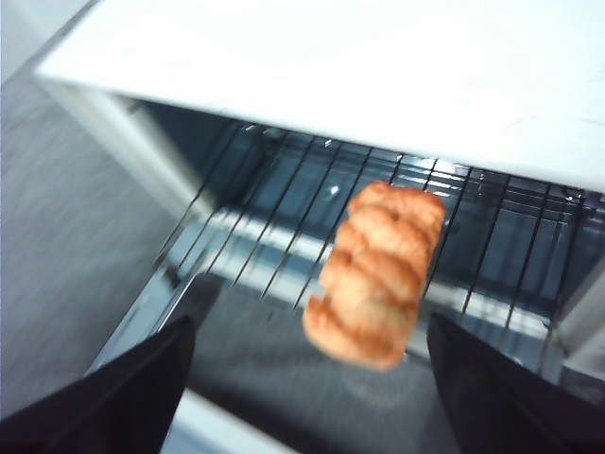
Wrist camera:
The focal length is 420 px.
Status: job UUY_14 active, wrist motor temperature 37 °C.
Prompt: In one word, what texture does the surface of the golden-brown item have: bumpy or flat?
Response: Bumpy

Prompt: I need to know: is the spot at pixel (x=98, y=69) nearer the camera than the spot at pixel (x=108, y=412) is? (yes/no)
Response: no

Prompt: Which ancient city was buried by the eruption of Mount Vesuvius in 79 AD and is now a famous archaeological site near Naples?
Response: The city was Pompeii.

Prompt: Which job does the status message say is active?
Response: The active job is UUY_14.

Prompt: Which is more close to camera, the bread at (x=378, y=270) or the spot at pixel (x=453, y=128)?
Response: spot at pixel (x=453, y=128)

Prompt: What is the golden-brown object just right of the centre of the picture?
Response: A piece of bread

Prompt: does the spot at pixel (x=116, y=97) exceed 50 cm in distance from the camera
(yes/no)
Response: no

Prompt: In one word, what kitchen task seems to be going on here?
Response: Toasting

